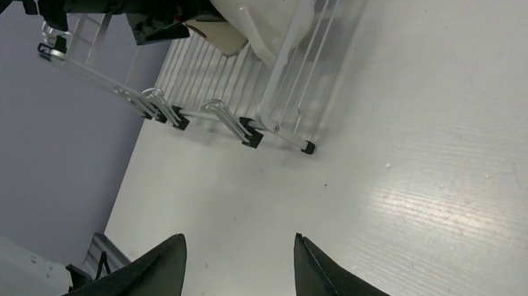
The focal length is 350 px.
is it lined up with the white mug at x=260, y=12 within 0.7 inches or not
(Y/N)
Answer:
N
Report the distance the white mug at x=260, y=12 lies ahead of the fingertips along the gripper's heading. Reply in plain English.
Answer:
Looks like 12.3 inches.
